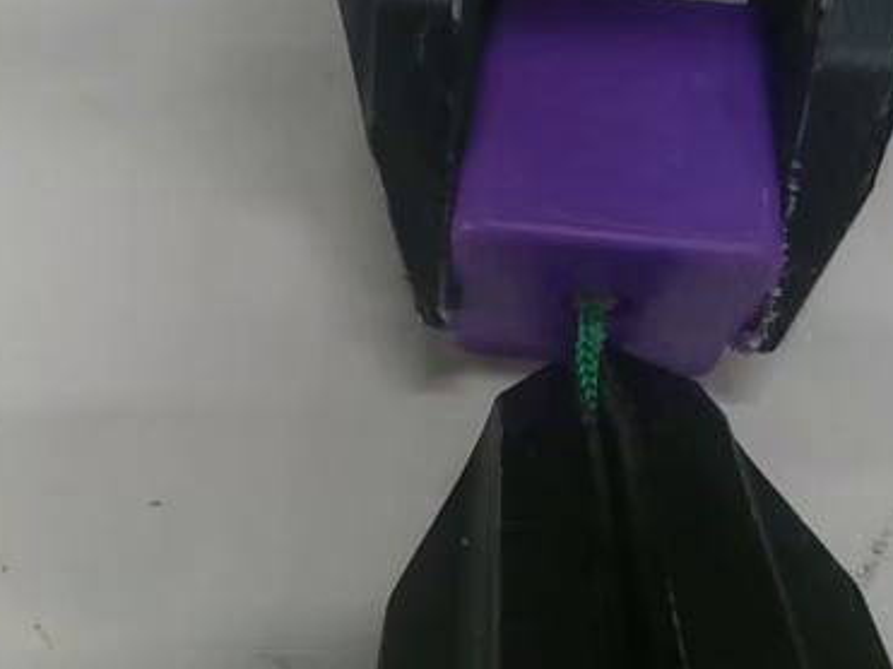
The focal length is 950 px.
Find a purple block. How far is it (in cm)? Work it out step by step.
Position in the image: (617, 176)
Opposite edges: (466, 165), (780, 196)
Size in pixels = √((780 - 466)² + (196 - 165)²) = 316 px
Actual size ≈ 2.9 cm
Distance = focal length × actual size / size in pixels = 950 × 2.9 / 316 = 8.7 cm
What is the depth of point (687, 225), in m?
0.084
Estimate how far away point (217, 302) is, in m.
0.111
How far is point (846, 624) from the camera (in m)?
0.063
